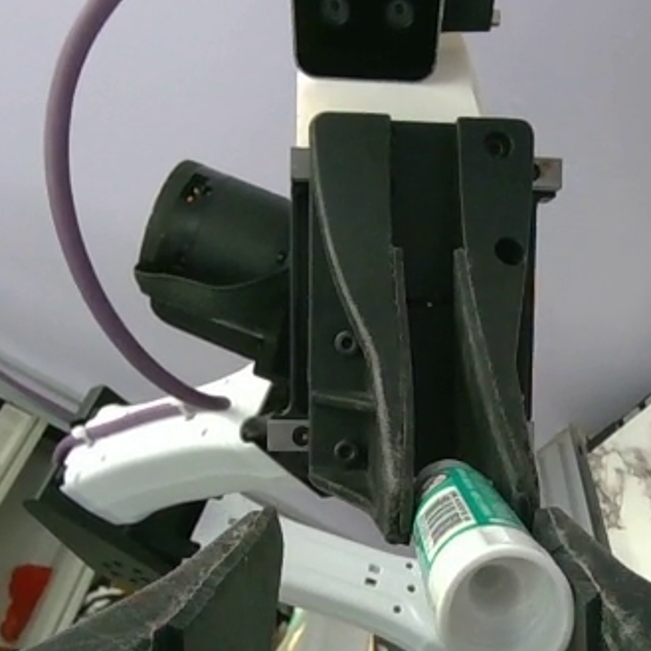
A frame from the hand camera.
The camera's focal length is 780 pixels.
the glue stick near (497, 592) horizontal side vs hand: right
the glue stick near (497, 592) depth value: 111 millimeters
